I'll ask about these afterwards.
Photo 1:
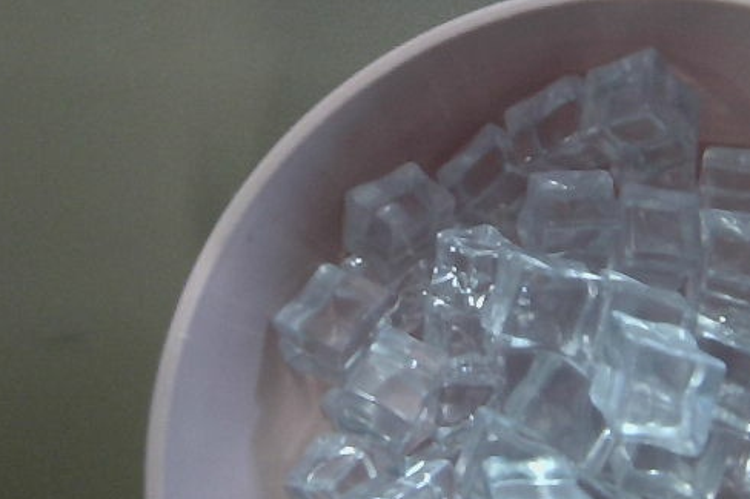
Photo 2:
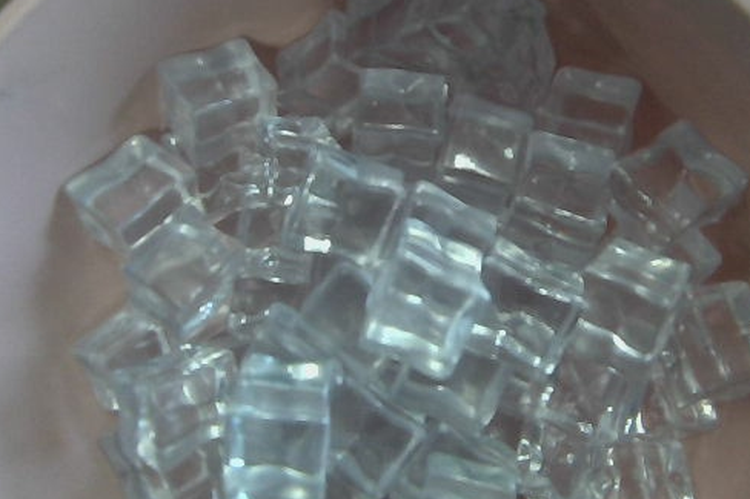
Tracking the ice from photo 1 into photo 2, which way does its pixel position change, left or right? left
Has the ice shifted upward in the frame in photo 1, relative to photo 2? no
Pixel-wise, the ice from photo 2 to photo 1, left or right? right
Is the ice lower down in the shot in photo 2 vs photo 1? no
